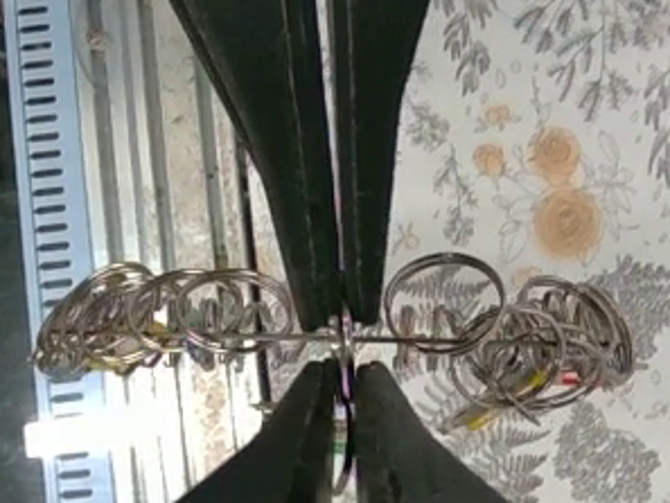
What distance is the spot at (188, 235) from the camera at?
20.3 in.
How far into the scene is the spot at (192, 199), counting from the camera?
Close to 20.4 in.
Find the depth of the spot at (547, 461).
About 19.7 in.
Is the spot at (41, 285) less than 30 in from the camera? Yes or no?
yes
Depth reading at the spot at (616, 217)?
About 20.0 in.
